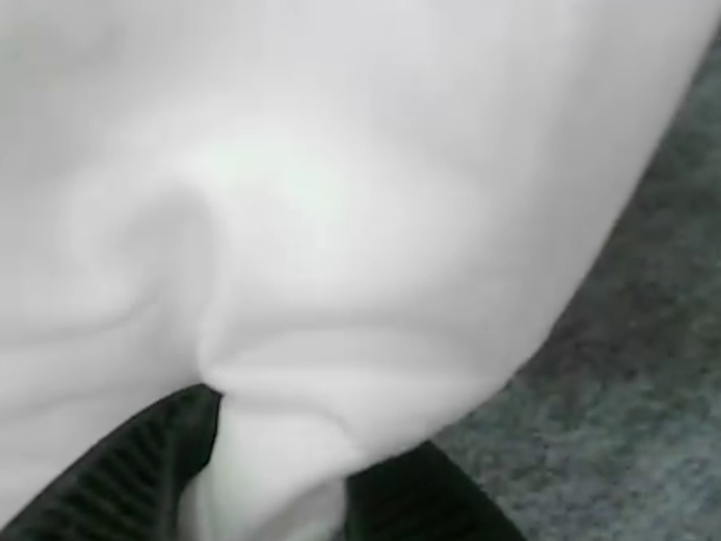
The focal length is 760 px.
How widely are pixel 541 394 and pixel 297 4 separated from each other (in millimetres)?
67

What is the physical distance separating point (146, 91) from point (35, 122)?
0.57 inches

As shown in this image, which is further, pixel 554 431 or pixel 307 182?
pixel 554 431

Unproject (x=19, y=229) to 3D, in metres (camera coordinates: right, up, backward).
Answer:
(-0.045, 0.005, -0.099)

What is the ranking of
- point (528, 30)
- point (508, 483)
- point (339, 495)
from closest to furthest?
point (528, 30) < point (339, 495) < point (508, 483)

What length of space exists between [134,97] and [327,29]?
2.5 cm

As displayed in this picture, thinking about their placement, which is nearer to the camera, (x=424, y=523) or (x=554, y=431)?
(x=424, y=523)

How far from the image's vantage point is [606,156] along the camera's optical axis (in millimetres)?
91

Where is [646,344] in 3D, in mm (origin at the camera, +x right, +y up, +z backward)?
(41, -11, -111)

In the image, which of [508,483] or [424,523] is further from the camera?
[508,483]

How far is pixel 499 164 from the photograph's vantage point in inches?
3.54

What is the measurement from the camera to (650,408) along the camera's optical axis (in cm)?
11.8

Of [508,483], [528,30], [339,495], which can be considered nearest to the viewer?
[528,30]

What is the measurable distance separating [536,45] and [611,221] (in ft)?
0.086

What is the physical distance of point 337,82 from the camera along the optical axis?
0.089 m

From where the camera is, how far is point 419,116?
0.089m

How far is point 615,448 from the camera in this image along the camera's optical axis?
0.123 m

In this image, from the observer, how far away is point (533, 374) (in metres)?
0.113

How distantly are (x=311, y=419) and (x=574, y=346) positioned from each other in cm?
3.9

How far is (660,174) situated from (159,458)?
0.074m

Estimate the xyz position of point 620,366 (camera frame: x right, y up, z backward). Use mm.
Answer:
(38, -14, -113)

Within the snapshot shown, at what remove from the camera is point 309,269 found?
0.322 ft

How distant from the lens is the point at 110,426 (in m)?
0.117
